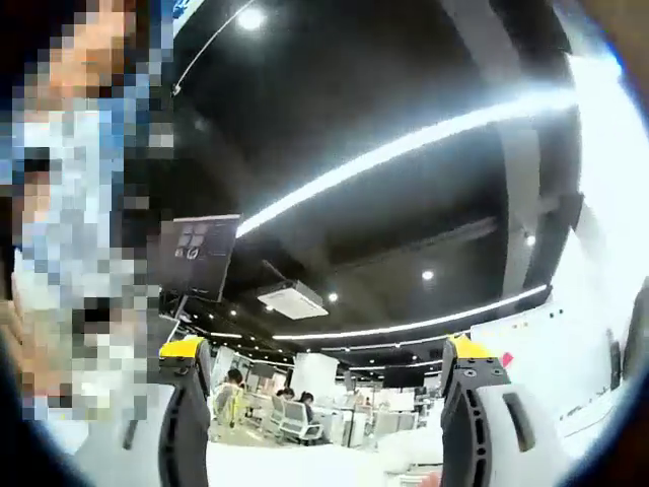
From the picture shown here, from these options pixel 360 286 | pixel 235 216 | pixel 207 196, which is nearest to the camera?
pixel 235 216

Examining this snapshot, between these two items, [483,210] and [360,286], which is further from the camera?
[360,286]

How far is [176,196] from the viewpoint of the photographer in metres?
2.521

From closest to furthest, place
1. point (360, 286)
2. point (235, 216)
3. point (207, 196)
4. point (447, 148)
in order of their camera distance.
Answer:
point (235, 216), point (447, 148), point (207, 196), point (360, 286)

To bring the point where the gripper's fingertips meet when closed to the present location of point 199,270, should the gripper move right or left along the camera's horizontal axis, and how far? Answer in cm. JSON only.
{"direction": "left", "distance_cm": 49.5}

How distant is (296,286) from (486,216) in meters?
2.815

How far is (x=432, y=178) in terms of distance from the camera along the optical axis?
1.855 m

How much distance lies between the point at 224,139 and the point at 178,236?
160.5 centimetres

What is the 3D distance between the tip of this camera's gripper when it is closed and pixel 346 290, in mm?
3306

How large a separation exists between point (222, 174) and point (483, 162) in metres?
2.852

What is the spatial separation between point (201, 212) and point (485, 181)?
141.75 inches

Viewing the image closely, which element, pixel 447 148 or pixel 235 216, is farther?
pixel 447 148

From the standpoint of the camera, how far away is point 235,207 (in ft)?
8.311

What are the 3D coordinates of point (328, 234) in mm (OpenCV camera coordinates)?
(34, -137, 2623)

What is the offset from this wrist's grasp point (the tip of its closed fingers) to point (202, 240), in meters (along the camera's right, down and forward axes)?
(-0.518, -0.076, 0.647)

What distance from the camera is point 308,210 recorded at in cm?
242.3

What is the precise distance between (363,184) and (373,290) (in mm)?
1792

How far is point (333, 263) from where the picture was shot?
2.967 metres

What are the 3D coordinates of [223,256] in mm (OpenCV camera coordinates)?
(-376, 38, 725)

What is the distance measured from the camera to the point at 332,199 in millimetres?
2269

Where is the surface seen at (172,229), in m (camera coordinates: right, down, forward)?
(-0.741, -0.079, 0.843)

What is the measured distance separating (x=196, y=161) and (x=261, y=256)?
65.86 inches

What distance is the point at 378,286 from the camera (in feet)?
10.331

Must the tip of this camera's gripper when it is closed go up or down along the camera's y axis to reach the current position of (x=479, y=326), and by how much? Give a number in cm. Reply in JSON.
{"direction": "down", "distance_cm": 32.2}

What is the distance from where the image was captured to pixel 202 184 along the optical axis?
2.338 m

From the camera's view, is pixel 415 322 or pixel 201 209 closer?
pixel 201 209

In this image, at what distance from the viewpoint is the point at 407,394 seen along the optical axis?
225.9 cm
